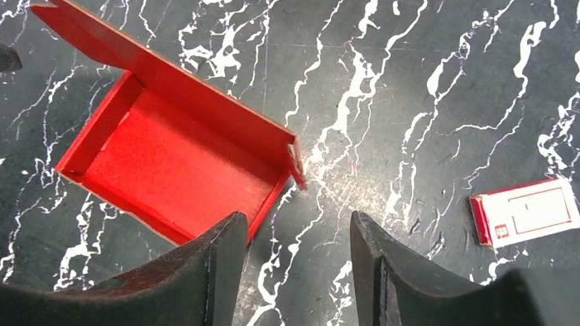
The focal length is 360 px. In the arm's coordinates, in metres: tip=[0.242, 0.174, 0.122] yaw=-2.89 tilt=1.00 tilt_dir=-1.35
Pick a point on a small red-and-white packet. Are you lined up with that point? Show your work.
Small red-and-white packet: at (527, 212)
Where the gripper would land, going straight down: (295, 220)
Error right in the image ~ 0.166 m
Error up in the image ~ 0.005 m
Image right, in the arm's axes = (cos(yaw), sin(yaw)) = (cos(-2.89), sin(-2.89)) = (-0.969, -0.249)
Image up, in the arm's axes = (-sin(yaw), cos(yaw)) = (0.249, -0.969)
Move = error right * image right + error up * image up = 0.166 * (-0.969, -0.249) + 0.005 * (0.249, -0.969) = (-0.160, -0.046) m
Goal = tip + move = (0.242, 0.174) + (-0.160, -0.046) = (0.082, 0.128) m
Length of the move = sqrt((-0.160)**2 + (-0.046)**2) = 0.166 m
Lined up (within 0.02 m)? 0.166 >= 0.02, so no
